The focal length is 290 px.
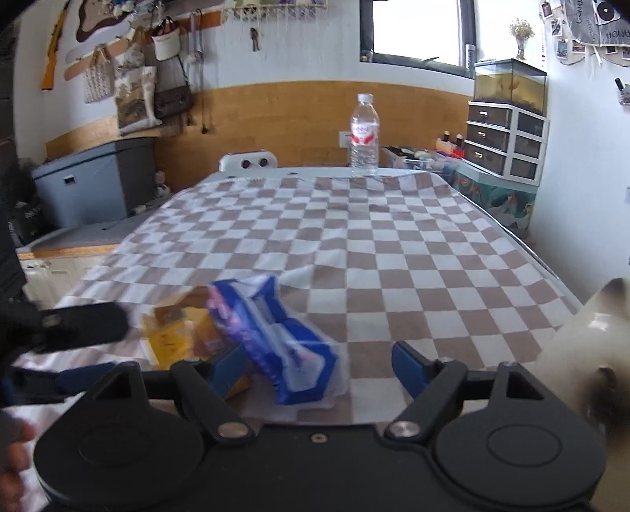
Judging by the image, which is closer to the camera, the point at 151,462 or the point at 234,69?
the point at 151,462

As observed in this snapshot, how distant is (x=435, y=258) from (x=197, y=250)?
326 millimetres

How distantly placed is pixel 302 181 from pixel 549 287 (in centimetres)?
52.1

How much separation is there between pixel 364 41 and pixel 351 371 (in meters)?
1.525

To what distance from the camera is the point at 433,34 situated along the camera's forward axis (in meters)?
1.105

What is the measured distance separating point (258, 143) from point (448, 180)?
92.0 centimetres

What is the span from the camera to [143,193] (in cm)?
126.3

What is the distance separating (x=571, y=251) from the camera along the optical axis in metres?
0.749

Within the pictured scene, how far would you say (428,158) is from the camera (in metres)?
1.167

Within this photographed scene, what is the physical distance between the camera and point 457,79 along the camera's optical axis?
1.171 m

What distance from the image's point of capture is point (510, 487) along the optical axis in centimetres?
3.4

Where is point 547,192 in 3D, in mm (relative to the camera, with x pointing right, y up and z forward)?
(878, 315, 861)

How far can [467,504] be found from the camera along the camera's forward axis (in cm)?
3.4

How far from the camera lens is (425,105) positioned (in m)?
1.247

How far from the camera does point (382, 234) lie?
0.429 m

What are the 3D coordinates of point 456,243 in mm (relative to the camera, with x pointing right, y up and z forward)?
(201, 44, 402)

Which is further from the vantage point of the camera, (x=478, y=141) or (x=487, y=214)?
(x=478, y=141)

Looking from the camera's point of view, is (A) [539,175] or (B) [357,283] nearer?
(B) [357,283]

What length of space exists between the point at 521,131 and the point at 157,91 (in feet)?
5.452

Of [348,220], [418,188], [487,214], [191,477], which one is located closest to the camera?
[191,477]

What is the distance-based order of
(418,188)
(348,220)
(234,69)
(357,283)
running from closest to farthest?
(357,283) < (348,220) < (418,188) < (234,69)

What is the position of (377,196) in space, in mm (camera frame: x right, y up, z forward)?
(113, 158, 578)

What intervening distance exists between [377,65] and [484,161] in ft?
2.335
